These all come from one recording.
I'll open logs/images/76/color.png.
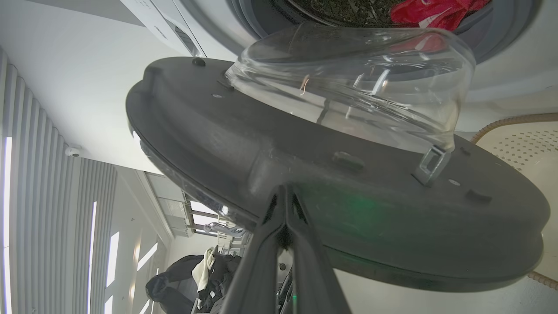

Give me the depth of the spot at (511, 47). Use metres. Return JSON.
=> {"estimate_m": 0.244}
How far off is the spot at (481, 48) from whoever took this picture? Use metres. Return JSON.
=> {"estimate_m": 0.260}
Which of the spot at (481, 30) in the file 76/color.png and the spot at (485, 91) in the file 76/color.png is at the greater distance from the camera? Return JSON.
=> {"estimate": "spot at (485, 91) in the file 76/color.png"}
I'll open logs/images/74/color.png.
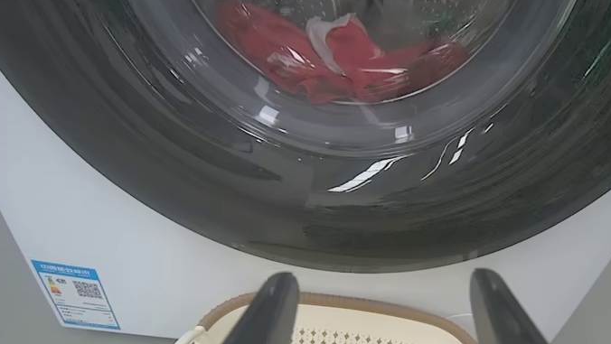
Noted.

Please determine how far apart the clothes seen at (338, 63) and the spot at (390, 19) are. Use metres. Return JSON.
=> {"estimate_m": 0.062}
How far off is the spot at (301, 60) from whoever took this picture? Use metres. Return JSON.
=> {"estimate_m": 0.432}
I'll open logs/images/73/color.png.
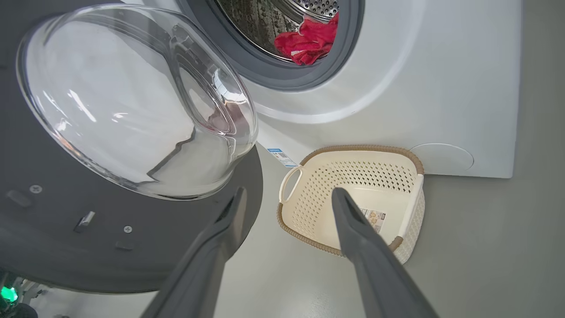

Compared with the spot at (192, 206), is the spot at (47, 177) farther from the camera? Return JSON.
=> {"estimate": false}
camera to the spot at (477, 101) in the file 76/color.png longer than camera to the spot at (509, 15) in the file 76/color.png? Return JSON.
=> {"estimate": true}
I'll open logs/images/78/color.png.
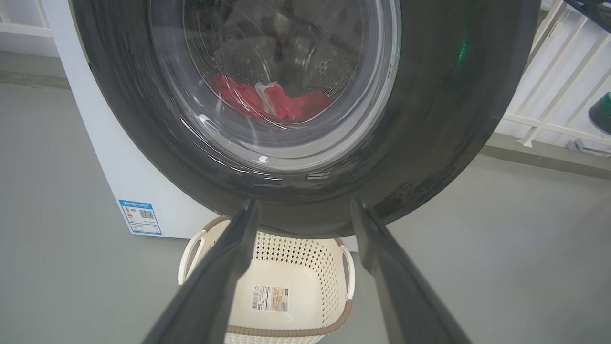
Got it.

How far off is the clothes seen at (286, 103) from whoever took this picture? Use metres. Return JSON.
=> {"estimate_m": 0.443}
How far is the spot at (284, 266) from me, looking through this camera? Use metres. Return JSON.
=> {"estimate_m": 0.603}
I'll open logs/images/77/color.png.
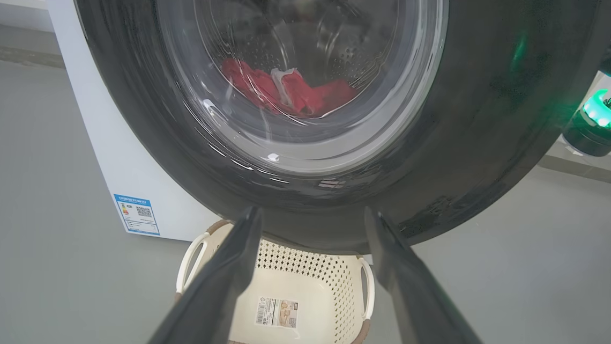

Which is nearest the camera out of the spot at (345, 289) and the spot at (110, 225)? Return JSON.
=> {"estimate": "spot at (345, 289)"}
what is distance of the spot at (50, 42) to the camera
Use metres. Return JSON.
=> {"estimate_m": 1.009}
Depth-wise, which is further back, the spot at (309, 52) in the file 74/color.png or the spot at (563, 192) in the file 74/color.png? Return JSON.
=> {"estimate": "spot at (309, 52) in the file 74/color.png"}
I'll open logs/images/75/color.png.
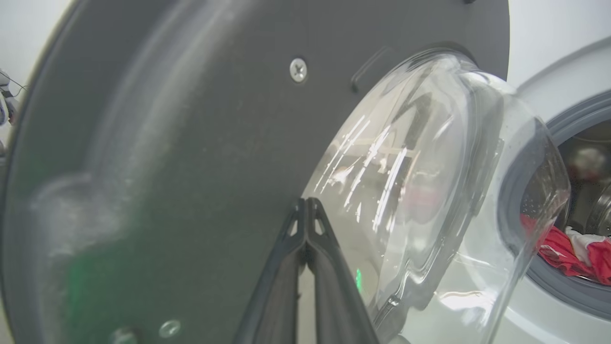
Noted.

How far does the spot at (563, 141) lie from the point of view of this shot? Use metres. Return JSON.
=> {"estimate_m": 0.284}
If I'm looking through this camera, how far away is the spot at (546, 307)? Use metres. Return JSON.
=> {"estimate_m": 0.377}
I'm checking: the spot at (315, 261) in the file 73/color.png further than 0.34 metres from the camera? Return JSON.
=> {"estimate": true}
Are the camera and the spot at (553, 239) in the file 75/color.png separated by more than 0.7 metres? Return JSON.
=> {"estimate": false}
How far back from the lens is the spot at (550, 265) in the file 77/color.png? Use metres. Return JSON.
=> {"estimate_m": 0.759}
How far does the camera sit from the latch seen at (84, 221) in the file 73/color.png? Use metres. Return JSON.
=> {"estimate_m": 0.180}
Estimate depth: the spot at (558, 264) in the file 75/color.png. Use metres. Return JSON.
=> {"estimate_m": 0.381}
